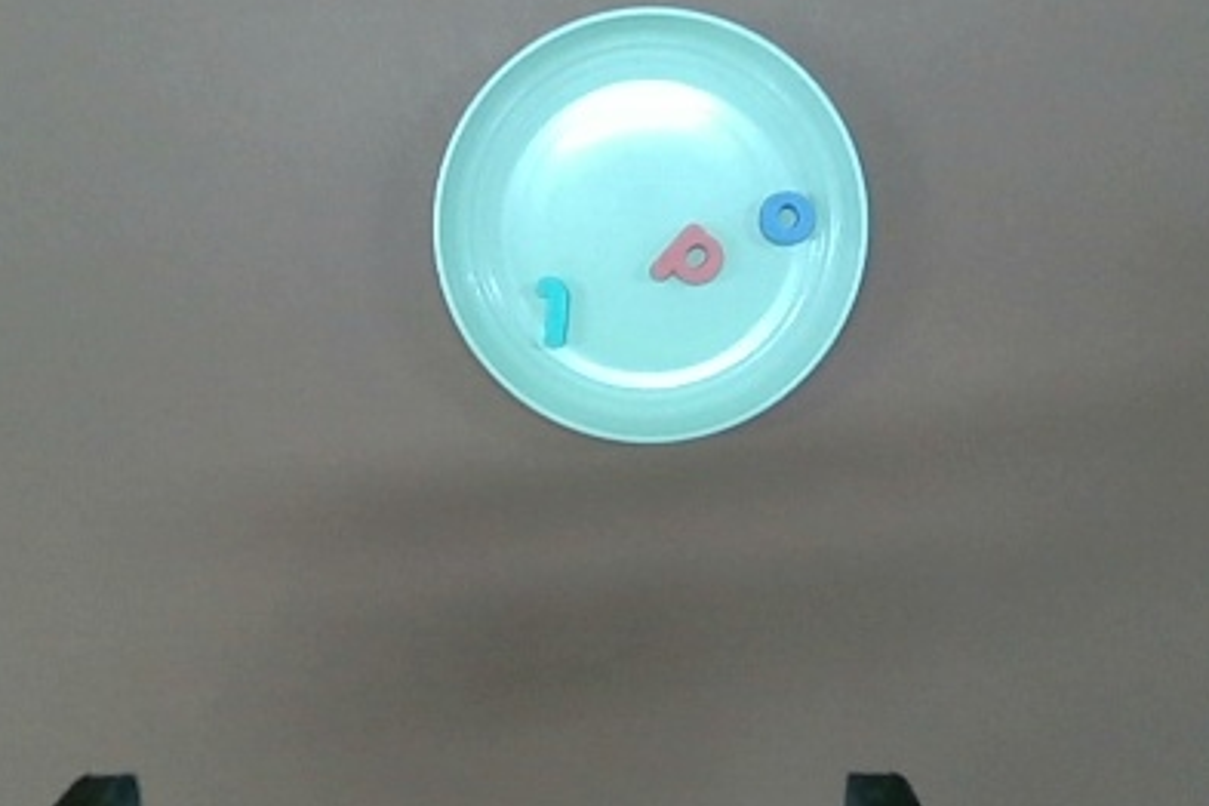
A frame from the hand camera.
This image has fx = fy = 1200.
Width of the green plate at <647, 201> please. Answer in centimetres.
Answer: Approximately 19.7 centimetres.
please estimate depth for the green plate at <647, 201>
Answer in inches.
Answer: Approximately 22.0 inches.
